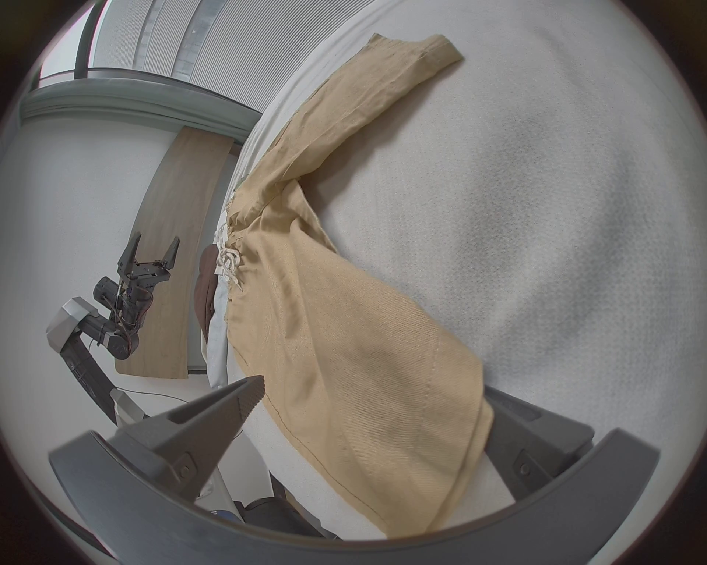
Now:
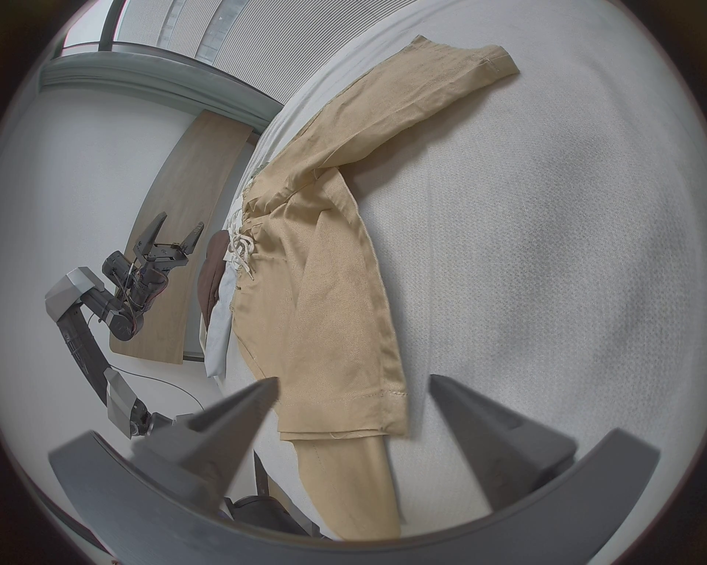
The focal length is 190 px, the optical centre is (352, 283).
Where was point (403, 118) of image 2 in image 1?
[349, 126]
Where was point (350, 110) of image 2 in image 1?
[312, 119]
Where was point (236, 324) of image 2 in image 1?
[231, 335]
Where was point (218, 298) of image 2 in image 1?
[213, 311]
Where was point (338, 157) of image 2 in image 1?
[295, 169]
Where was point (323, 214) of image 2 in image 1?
[294, 223]
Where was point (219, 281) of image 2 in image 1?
[213, 294]
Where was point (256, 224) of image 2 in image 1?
[239, 237]
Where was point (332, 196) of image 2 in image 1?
[296, 208]
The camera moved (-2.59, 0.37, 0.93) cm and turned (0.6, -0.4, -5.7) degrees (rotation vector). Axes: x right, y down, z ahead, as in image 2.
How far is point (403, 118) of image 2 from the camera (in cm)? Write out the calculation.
In image 1: (349, 126)
Lens distortion: too large to triangulate
Depth by eye ≈ 10.5 cm
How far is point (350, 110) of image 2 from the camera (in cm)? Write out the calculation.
In image 1: (312, 119)
Lens distortion: too large to triangulate
Depth by eye ≈ 19.3 cm
